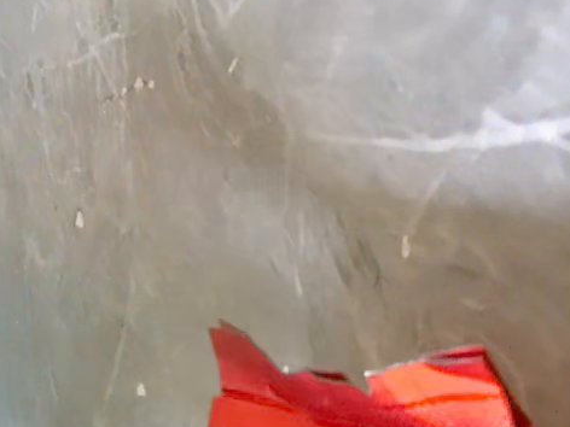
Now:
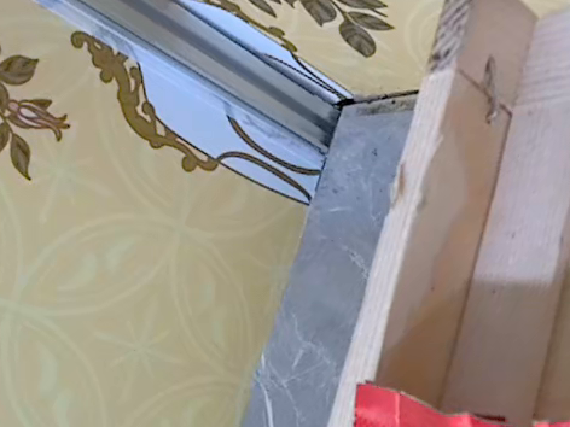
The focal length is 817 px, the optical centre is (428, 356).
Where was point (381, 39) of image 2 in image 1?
out of view
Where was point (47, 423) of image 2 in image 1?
out of view
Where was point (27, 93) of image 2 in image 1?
out of view
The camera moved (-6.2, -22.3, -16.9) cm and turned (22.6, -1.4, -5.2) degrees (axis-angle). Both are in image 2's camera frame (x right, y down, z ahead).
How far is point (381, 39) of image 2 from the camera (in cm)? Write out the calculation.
Match in image 1: out of view, so can't triangulate
Depth by eye ≈ 52.0 cm
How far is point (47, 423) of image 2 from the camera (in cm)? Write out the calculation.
Match in image 1: out of view, so can't triangulate
Depth by eye ≈ 58.3 cm
